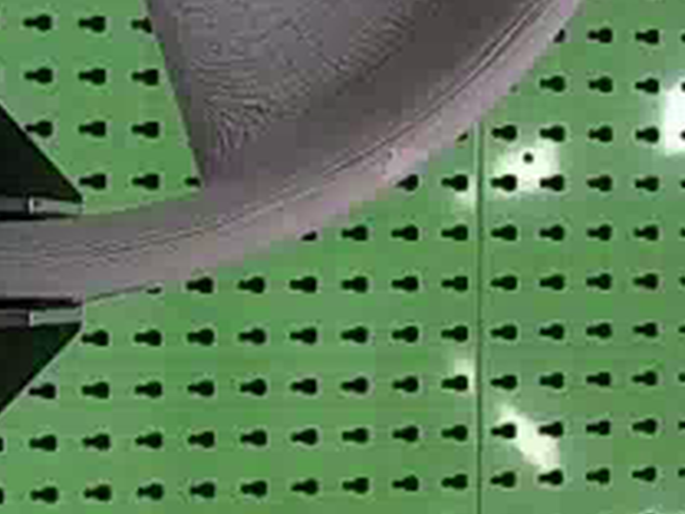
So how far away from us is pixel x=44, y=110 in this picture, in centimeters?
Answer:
67.7 centimeters
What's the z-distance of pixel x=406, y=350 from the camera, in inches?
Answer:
27.7 inches
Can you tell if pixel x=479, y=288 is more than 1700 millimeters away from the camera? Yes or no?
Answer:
no
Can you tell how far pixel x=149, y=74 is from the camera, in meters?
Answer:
0.690 meters
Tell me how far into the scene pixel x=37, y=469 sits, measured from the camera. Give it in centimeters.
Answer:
68.4 centimeters
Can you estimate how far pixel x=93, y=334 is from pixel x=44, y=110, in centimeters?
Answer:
21.7 centimeters
